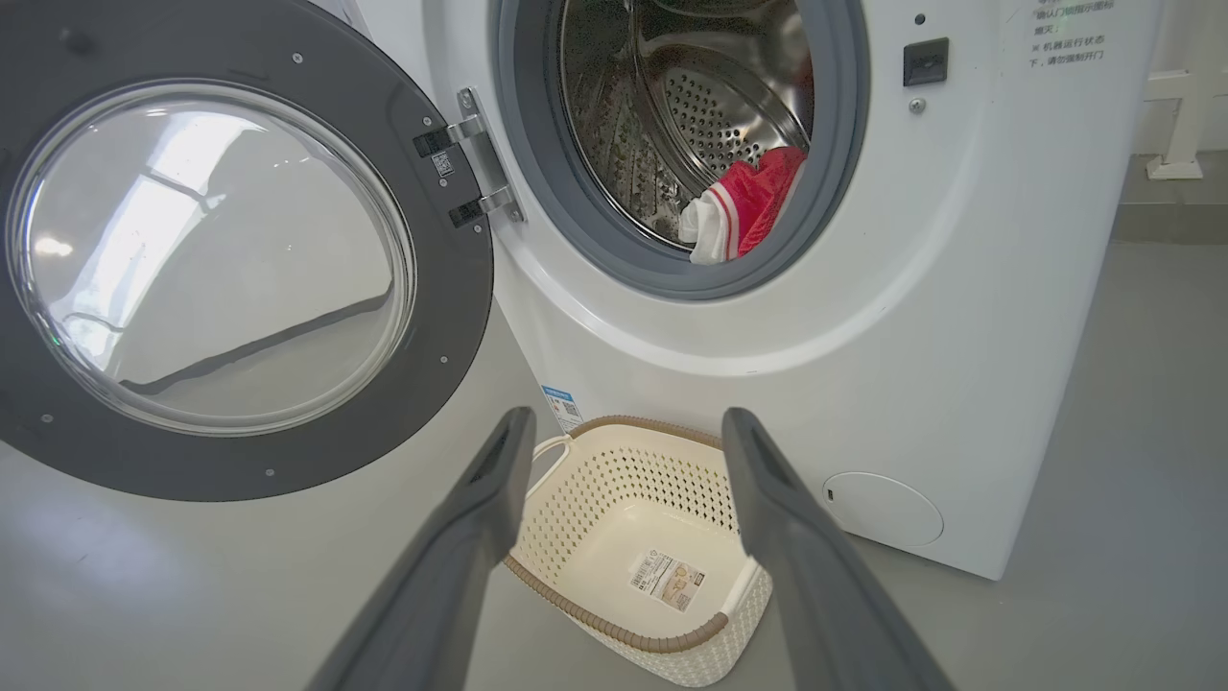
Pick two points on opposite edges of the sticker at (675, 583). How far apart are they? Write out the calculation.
Real size ≈ 7.0 cm
Opposite edges: (639, 565), (695, 593)
Size in pixels = √((695 - 639)² + (593 - 565)²) = 63 px
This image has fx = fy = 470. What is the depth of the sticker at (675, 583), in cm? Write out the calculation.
Depth = focal length · real size / size in pixels = 470 · 7.0 / 63 = 52.2 cm
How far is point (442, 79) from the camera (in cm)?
43.6
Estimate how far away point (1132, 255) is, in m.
0.711
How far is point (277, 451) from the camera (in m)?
0.415
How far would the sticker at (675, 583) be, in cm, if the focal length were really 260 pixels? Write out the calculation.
Depth = focal length · real size / size in pixels = 260 · 7.0 / 63 = 28.9 cm
